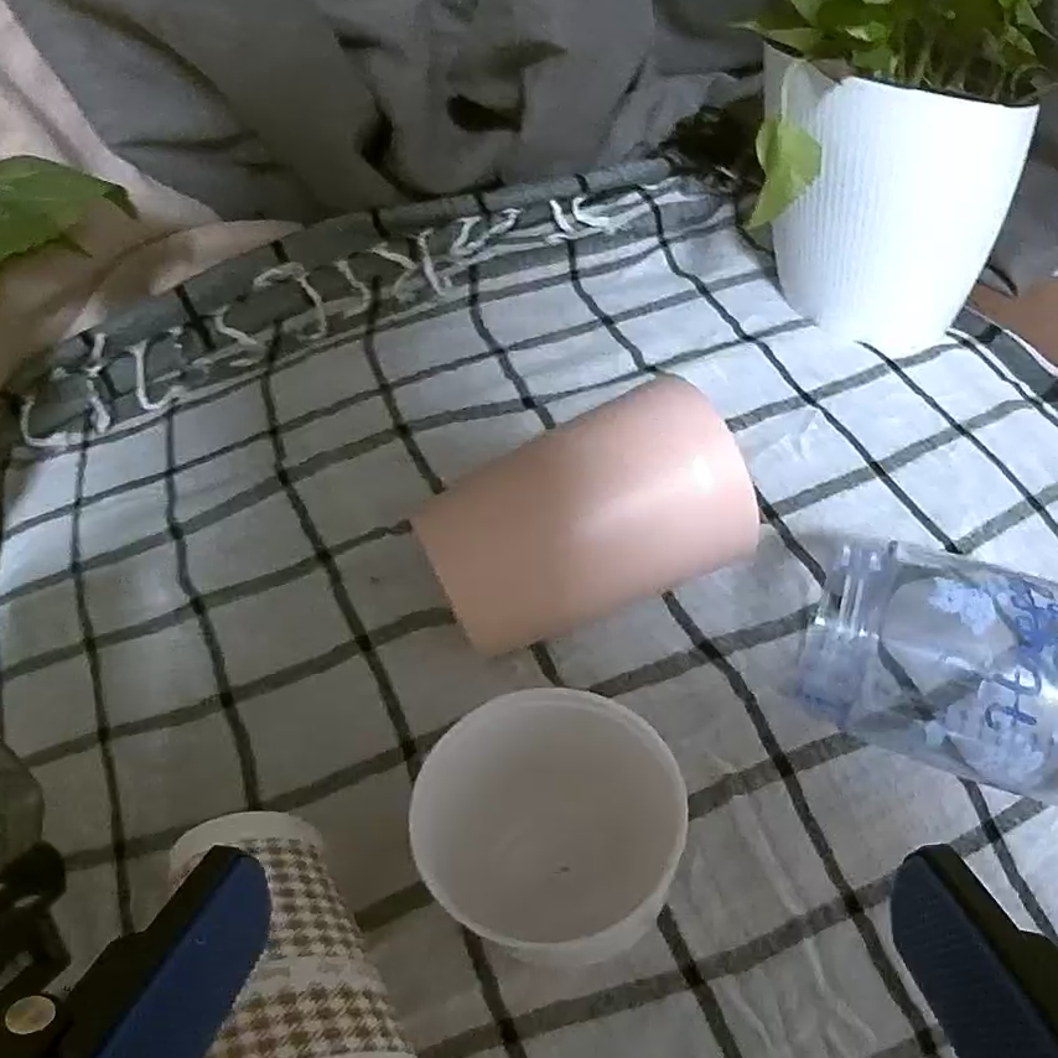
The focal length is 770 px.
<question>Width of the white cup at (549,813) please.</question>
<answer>6.8 centimetres</answer>
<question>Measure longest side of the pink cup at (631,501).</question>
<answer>10.5 centimetres</answer>
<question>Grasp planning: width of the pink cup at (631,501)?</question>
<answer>6.3 centimetres</answer>
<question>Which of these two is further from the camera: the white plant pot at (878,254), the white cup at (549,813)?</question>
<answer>the white plant pot</answer>
